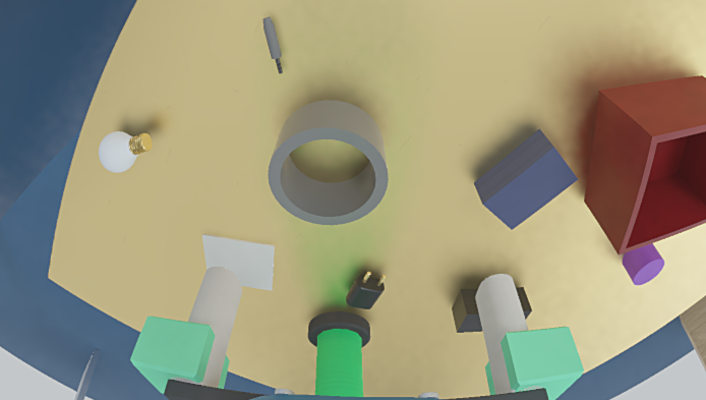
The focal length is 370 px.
Report the depth value at the charger at (365, 291).
Options: 429 millimetres | 927 millimetres
429 millimetres
Report the depth value at the bin at (678, 164).
Options: 1345 millimetres | 2704 millimetres | 669 millimetres | 333 millimetres
333 millimetres
Report the depth value at the block at (525, 180).
Options: 476 millimetres | 729 millimetres | 311 millimetres | 1115 millimetres
311 millimetres
Report the depth value at the tile at (241, 260).
Options: 131 millimetres | 421 millimetres | 235 millimetres | 757 millimetres
421 millimetres
Report the depth value at the plug at (273, 42).
Options: 432 millimetres | 258 millimetres
258 millimetres
Report the depth value at the bulb at (122, 150).
Options: 1999 millimetres | 1050 millimetres | 551 millimetres | 289 millimetres
289 millimetres
How far does the cylinder at (643, 264) lie from the point of view of this shot?
Options: 610 millimetres | 403 millimetres
403 millimetres
